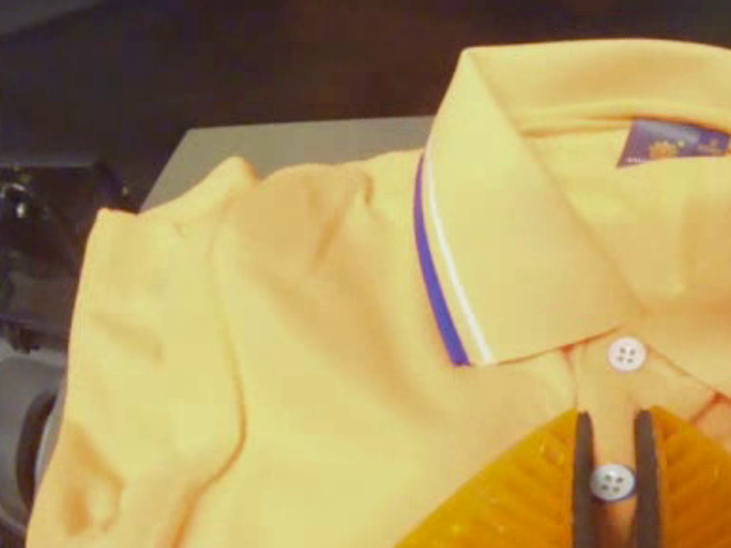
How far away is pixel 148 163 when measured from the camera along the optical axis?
0.784 m

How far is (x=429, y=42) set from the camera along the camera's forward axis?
56.2cm

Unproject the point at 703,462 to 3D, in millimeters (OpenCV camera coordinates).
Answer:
(67, 49, 110)

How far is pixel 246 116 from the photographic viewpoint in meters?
0.687

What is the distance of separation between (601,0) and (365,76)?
25.9 centimetres

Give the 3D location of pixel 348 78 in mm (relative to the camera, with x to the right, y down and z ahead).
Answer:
(-28, -230, 619)

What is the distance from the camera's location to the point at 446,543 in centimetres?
10.0

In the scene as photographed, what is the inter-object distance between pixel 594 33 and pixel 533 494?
0.532m

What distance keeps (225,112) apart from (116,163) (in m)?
0.228

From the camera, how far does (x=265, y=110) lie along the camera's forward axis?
67.2 cm

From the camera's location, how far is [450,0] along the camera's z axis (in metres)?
0.517

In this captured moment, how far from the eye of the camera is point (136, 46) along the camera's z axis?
0.615m

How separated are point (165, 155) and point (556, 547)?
76.9 centimetres

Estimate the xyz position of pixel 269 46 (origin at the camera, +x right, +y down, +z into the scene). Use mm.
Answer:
(-118, -257, 594)

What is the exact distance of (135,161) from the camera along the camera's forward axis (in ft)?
2.581

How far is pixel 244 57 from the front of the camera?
611 mm
